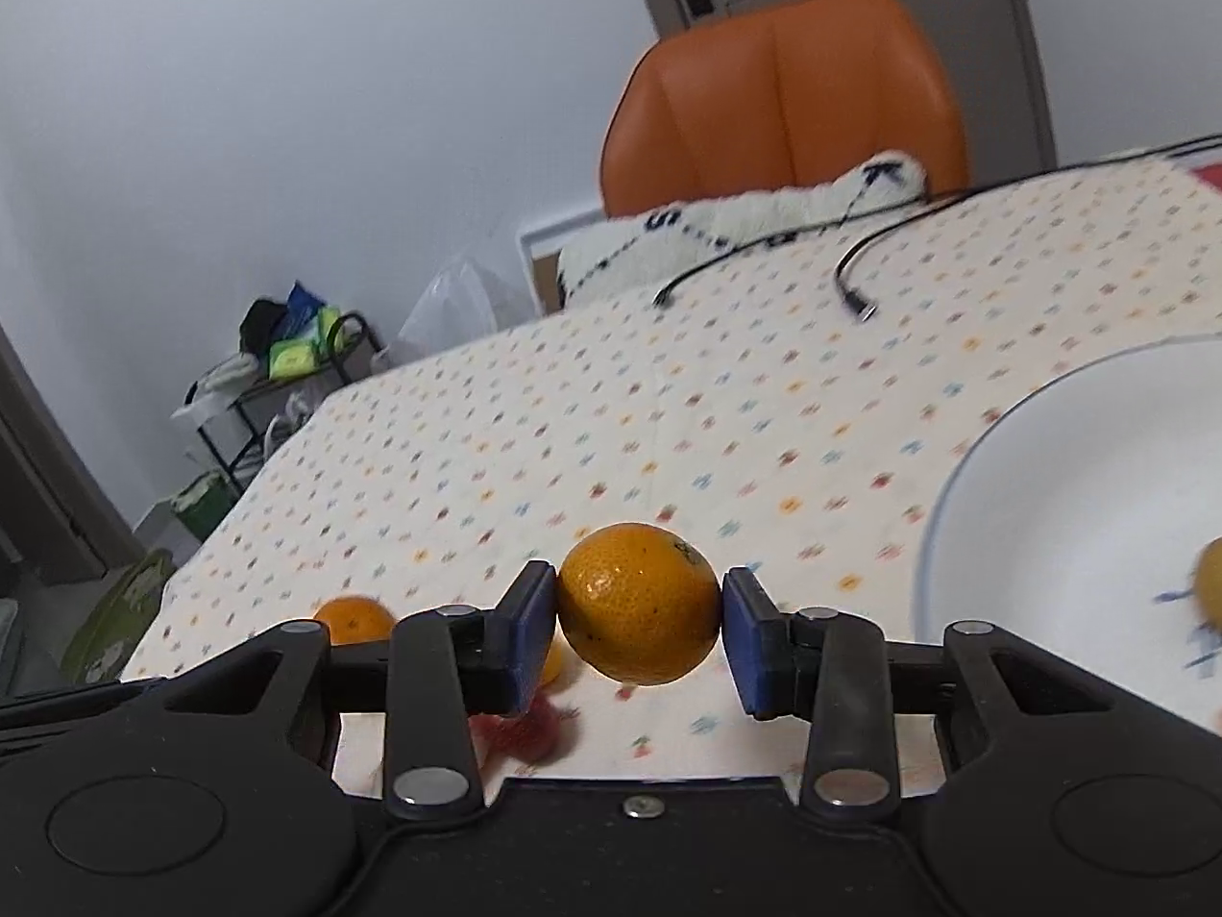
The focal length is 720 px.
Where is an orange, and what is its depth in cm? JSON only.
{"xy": [635, 590], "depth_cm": 12.7}
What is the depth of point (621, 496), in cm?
31.7
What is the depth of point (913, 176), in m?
0.702
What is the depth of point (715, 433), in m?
0.331
